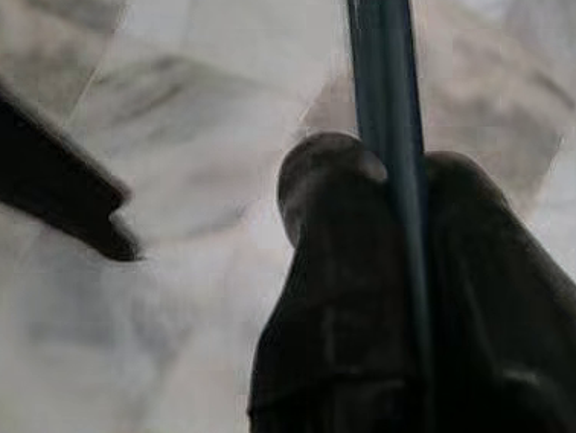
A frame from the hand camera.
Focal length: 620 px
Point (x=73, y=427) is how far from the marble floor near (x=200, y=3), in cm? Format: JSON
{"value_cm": 64.0}

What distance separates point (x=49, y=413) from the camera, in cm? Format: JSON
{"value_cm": 72.8}

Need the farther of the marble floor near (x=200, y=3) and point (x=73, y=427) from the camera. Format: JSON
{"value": "marble floor near (x=200, y=3)"}

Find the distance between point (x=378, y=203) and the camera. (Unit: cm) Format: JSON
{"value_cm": 7.5}

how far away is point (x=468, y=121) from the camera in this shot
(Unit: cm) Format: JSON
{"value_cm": 79.9}

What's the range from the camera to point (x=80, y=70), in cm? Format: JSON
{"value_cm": 94.2}

